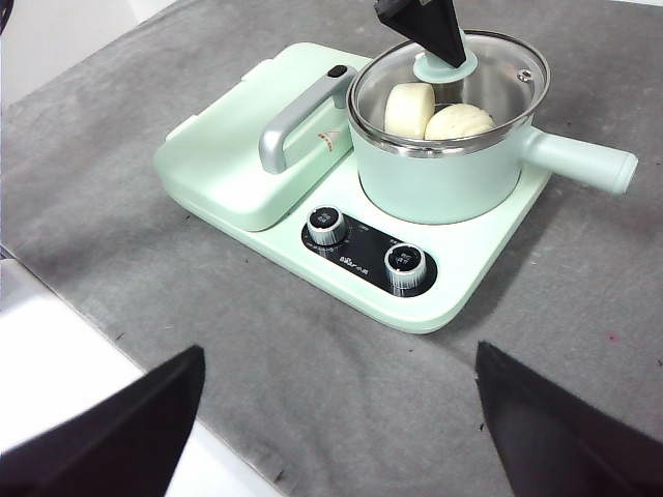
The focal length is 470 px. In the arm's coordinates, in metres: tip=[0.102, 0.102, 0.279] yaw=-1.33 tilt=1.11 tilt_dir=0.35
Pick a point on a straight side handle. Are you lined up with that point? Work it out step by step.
Straight side handle: at (580, 159)
Spot straight below the gripper: below the picture
Offset right in the picture: about 0.153 m
Offset up in the picture: about 0.226 m
Picture right, in the arm's axes = (cos(yaw), sin(yaw)) = (cos(-1.33), sin(-1.33)) = (0.238, -0.971)
Picture up, in the arm's axes = (-sin(yaw), cos(yaw)) = (0.971, 0.238)
Move = offset right * picture right + offset up * picture up = 0.153 * (0.238, -0.971) + 0.226 * (0.971, 0.238) = (0.256, -0.095) m
New position = tip + move = (0.102, 0.102) + (0.256, -0.095) = (0.358, 0.007) m
Distance to move = sqrt(0.256^2 + (-0.095)^2) = 0.273 m
Lined up (within 0.02 m)? 0.273 >= 0.02, so no
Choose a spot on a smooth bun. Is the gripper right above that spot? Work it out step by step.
Smooth bun: at (409, 109)
Spot straight below the gripper: below the picture
Offset right in the picture: about 0.034 m
Offset up in the picture: about 0.307 m
Picture right, in the arm's axes = (cos(yaw), sin(yaw)) = (cos(-1.33), sin(-1.33)) = (0.238, -0.971)
Picture up, in the arm's axes = (-sin(yaw), cos(yaw)) = (0.971, 0.238)
Move = offset right * picture right + offset up * picture up = 0.034 * (0.238, -0.971) + 0.307 * (0.971, 0.238) = (0.306, 0.040) m
New position = tip + move = (0.102, 0.102) + (0.306, 0.040) = (0.408, 0.142) m
Distance to move = sqrt(0.306^2 + 0.040^2) = 0.309 m
Lined up (within 0.02 m)? 0.309 >= 0.02, so no
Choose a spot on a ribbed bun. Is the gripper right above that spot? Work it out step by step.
Ribbed bun: at (461, 121)
Spot straight below the gripper: below the picture
Offset right in the picture: about 0.074 m
Offset up in the picture: about 0.278 m
Picture right, in the arm's axes = (cos(yaw), sin(yaw)) = (cos(-1.33), sin(-1.33)) = (0.238, -0.971)
Picture up, in the arm's axes = (-sin(yaw), cos(yaw)) = (0.971, 0.238)
Move = offset right * picture right + offset up * picture up = 0.074 * (0.238, -0.971) + 0.278 * (0.971, 0.238) = (0.288, -0.006) m
New position = tip + move = (0.102, 0.102) + (0.288, -0.006) = (0.390, 0.096) m
Distance to move = sqrt(0.288^2 + (-0.006)^2) = 0.288 m
Lined up (within 0.02 m)? 0.288 >= 0.02, so no
